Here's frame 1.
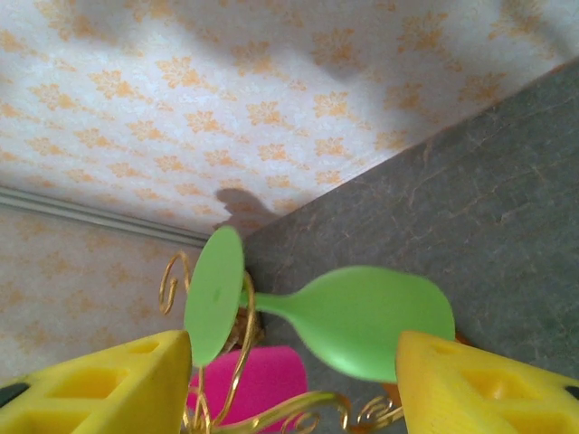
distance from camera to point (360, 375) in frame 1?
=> The camera is 22.8 cm from point (360, 375) in frame 1.
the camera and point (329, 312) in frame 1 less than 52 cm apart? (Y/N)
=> Y
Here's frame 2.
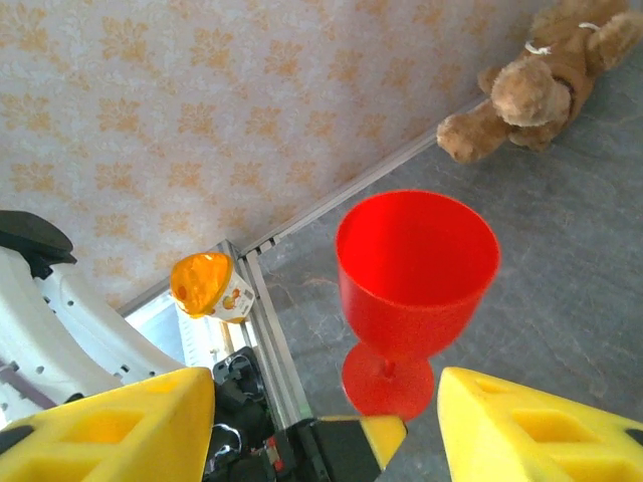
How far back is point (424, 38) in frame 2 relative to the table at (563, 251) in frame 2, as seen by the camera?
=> Point (424, 38) in frame 2 sits 10.8 cm further back.
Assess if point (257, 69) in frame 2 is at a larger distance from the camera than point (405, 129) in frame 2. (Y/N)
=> N
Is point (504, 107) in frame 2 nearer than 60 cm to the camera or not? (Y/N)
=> Y
